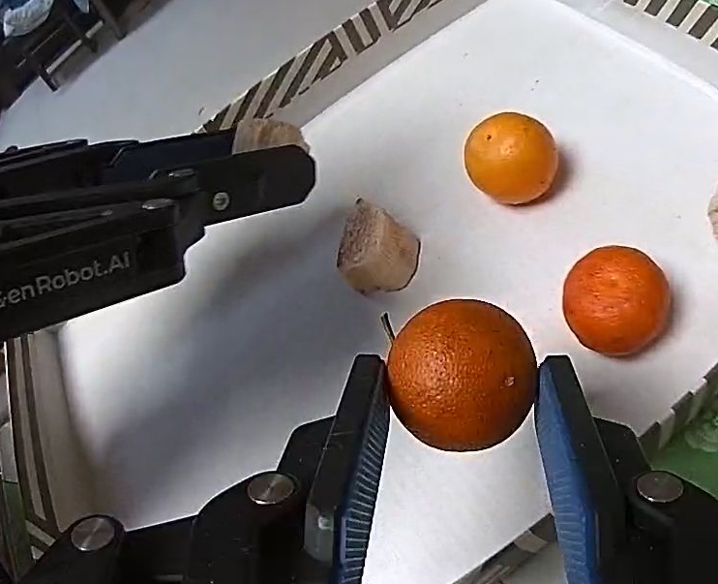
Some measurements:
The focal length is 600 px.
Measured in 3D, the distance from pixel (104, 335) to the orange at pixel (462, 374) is twenty-three centimetres.
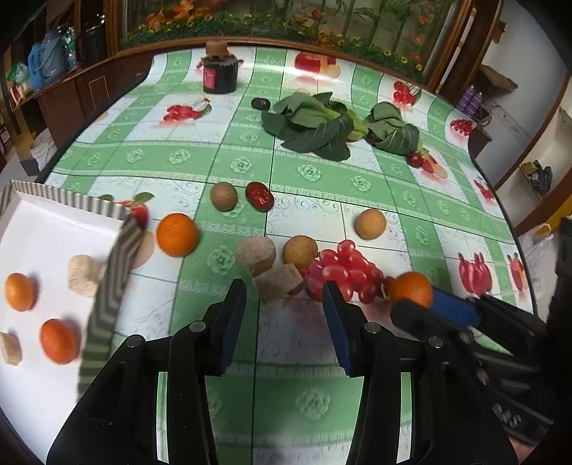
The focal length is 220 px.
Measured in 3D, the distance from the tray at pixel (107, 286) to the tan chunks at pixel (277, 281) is eleven centimetres.
